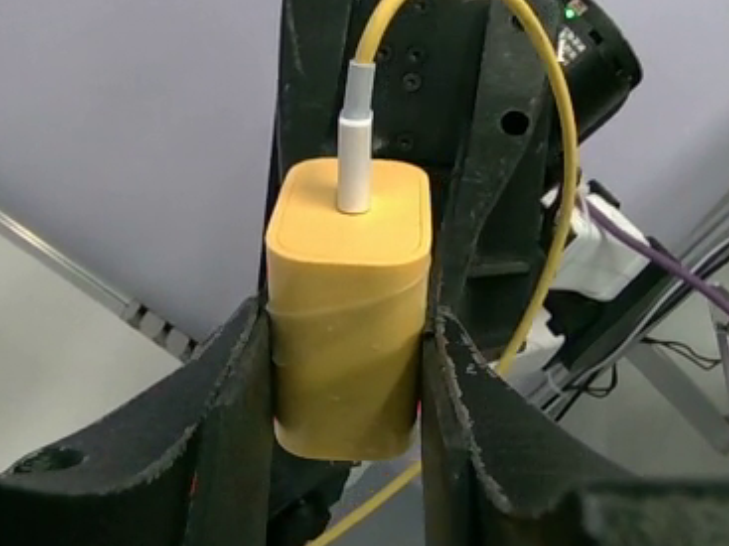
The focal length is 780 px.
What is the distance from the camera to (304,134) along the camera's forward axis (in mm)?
202

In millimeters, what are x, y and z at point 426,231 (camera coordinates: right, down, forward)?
(10, -7, 129)

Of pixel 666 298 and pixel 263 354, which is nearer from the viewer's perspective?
pixel 263 354

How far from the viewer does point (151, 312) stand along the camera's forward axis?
2.590 feet

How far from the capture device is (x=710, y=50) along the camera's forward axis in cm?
68.3

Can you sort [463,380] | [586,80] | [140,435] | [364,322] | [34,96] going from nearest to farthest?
1. [140,435]
2. [463,380]
3. [364,322]
4. [586,80]
5. [34,96]

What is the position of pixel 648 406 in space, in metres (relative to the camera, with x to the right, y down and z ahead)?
(0.350, 0.163, 0.957)

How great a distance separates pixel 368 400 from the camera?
9.7cm

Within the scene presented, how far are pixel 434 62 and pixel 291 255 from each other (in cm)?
12.2

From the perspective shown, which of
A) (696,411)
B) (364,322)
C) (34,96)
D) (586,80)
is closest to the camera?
(364,322)

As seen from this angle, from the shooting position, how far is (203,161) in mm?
737

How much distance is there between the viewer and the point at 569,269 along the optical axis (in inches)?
19.05

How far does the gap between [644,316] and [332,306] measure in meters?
0.614

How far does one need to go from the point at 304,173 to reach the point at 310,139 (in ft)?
0.195

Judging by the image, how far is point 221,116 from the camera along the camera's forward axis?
717 mm

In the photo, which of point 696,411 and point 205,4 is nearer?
point 205,4

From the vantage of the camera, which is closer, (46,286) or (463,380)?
(463,380)

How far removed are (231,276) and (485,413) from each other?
0.711m

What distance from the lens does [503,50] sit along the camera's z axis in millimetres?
207

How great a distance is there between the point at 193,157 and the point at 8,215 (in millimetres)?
195

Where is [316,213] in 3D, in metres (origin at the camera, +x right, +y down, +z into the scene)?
(-0.008, -0.010, 0.133)

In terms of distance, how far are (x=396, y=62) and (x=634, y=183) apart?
57.5 centimetres

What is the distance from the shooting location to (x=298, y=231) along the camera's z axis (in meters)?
0.128
